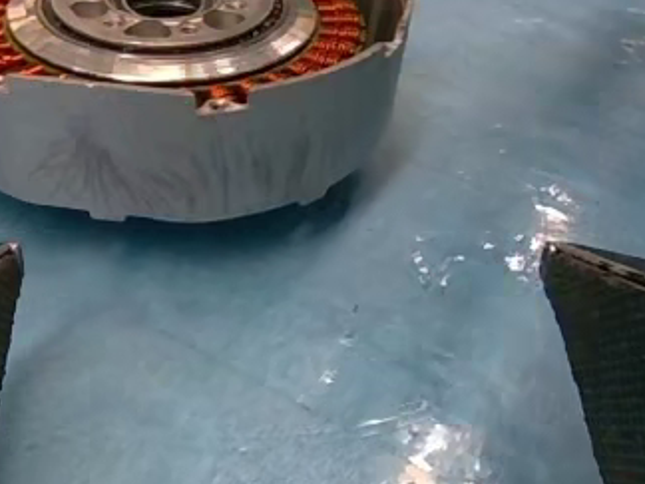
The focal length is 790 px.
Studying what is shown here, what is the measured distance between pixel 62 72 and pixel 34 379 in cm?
5.2

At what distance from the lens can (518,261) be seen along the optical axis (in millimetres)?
147

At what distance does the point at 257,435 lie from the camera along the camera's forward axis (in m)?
0.110

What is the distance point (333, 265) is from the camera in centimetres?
14.0

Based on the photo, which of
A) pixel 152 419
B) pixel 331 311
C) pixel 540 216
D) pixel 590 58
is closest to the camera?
pixel 152 419

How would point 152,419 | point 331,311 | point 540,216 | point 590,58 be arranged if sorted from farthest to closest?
point 590,58 → point 540,216 → point 331,311 → point 152,419

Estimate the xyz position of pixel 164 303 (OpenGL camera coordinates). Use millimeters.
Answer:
(-26, -10, -126)

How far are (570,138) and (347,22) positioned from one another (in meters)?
0.061

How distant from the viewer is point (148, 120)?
11.4 centimetres

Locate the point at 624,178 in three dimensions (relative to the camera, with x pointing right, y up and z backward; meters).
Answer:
(0.063, 0.014, -0.174)

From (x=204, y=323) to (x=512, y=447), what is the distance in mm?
49

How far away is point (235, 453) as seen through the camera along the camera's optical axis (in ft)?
0.354

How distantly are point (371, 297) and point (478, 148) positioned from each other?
0.186ft

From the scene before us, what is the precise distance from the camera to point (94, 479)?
0.101m

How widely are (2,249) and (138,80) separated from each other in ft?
0.139

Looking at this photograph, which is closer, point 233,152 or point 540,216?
point 233,152

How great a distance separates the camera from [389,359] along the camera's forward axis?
125 mm

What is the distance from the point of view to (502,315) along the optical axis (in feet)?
0.447

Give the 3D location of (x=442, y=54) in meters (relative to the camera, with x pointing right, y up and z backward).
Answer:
(0.031, 0.049, -0.208)

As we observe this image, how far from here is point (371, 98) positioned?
0.135 metres

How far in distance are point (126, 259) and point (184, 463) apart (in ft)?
0.135

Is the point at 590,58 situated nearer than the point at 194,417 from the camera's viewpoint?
No

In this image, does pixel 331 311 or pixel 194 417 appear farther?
pixel 331 311
